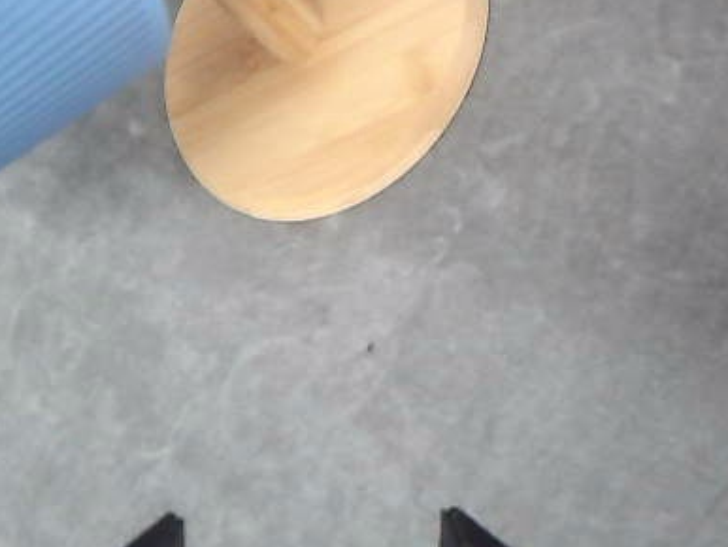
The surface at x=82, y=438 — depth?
0.381 metres.
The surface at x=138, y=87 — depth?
0.419 metres.
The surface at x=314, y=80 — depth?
0.355 metres.
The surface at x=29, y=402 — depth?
0.401 metres.
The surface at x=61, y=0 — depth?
0.209 metres.
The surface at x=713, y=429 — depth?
0.273 metres.
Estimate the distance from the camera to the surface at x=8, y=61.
0.211 metres.
